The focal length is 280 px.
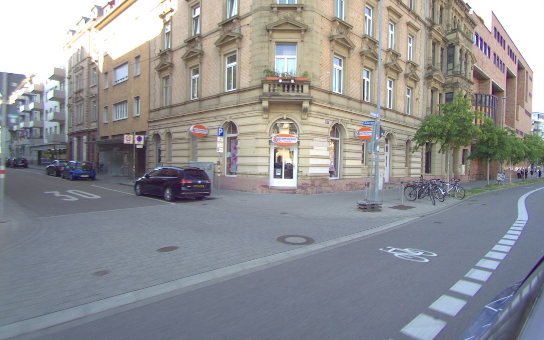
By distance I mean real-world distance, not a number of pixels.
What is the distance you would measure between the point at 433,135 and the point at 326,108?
32.1 ft

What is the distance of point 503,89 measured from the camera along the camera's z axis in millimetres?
41929

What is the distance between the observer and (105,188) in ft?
52.2

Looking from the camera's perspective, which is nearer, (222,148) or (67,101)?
(222,148)

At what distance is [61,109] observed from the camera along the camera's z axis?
128ft

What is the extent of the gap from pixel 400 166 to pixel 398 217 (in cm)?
1304

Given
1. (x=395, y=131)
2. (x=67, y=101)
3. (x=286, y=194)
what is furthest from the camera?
(x=67, y=101)

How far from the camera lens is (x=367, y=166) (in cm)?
1796

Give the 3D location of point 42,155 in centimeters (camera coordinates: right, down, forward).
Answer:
(-3713, -183, 4612)

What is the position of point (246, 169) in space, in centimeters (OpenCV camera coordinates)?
(-118, 15, 1487)

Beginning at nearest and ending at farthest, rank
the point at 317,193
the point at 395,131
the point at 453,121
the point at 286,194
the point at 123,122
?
the point at 286,194, the point at 317,193, the point at 453,121, the point at 395,131, the point at 123,122

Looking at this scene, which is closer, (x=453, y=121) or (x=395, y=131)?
(x=453, y=121)

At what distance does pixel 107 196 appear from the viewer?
41.3 ft

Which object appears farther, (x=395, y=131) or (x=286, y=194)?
(x=395, y=131)

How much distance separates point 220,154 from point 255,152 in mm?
2785

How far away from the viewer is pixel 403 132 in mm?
20453

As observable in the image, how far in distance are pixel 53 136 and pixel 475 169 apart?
54151mm

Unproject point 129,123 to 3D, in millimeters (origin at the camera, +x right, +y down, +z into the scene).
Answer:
(-11848, -3529, 24050)

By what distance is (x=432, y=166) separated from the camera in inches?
969

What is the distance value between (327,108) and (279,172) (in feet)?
13.7

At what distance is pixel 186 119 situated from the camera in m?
18.4

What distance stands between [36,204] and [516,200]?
21.3 meters

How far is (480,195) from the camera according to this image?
17.4 meters
